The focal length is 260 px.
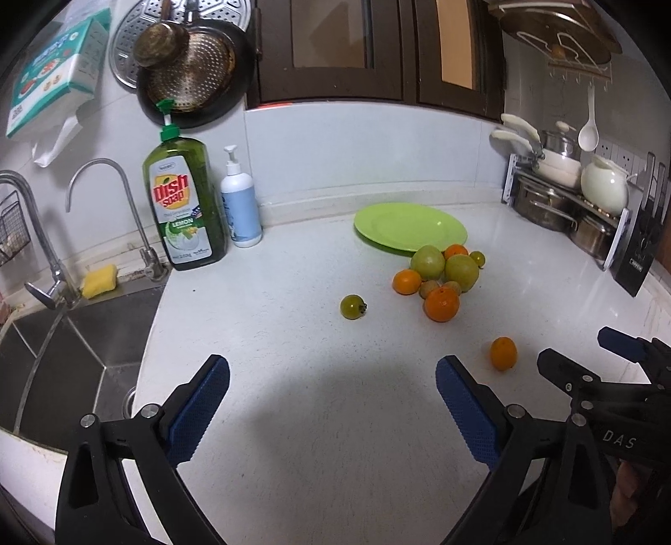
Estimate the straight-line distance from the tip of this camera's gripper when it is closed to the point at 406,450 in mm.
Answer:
129

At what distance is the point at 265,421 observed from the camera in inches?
8.01

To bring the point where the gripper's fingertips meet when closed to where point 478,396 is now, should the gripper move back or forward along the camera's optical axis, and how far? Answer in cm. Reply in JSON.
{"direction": "back", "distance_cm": 5.5}

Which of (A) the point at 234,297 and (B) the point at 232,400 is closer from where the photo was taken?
(B) the point at 232,400

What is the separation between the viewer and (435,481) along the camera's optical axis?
0.151 metres

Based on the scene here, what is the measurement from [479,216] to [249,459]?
0.674 m

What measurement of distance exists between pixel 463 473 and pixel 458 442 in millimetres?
31

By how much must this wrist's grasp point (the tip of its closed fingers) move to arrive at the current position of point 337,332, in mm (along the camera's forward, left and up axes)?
(160, -6, -19)

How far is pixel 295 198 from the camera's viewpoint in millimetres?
524

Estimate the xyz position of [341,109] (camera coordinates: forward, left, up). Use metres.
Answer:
(0.434, -0.018, 0.356)

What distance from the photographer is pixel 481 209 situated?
24.12 inches

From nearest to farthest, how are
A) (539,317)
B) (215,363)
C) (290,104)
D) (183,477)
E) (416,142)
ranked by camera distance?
(215,363)
(183,477)
(539,317)
(290,104)
(416,142)

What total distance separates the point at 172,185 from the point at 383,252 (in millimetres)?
360

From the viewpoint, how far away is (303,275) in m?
0.382

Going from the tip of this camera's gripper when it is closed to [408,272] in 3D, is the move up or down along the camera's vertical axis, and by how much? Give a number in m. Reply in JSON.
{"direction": "up", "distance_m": 0.051}

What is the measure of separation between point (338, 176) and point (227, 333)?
0.397 meters

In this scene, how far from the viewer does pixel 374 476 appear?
16.1cm

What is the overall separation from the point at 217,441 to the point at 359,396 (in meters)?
0.139

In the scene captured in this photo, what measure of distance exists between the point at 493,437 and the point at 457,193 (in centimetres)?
69.0

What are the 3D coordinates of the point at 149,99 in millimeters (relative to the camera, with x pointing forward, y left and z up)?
(277, 321, 326)

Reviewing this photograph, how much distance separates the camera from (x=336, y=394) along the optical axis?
0.228 m

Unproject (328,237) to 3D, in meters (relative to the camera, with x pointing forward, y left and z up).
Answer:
(0.476, 0.007, 0.088)

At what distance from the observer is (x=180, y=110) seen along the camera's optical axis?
31.5cm

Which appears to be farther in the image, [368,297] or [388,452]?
[368,297]

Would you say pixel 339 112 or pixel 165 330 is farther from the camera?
pixel 339 112

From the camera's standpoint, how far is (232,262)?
0.425 metres

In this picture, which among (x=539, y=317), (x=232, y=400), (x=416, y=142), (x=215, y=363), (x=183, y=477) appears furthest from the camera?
(x=416, y=142)
